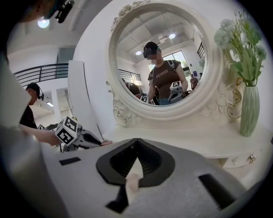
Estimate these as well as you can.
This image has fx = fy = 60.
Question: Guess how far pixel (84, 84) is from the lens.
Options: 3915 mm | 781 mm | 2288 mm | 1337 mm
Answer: 781 mm

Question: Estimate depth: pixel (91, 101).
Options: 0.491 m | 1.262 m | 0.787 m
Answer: 0.787 m

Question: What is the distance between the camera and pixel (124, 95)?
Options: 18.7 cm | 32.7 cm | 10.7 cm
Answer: 32.7 cm

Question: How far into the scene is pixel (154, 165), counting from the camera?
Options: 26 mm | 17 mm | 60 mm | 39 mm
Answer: 60 mm

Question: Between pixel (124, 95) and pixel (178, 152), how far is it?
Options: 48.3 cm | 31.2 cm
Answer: 31.2 cm

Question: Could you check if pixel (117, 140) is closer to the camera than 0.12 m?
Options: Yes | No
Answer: No

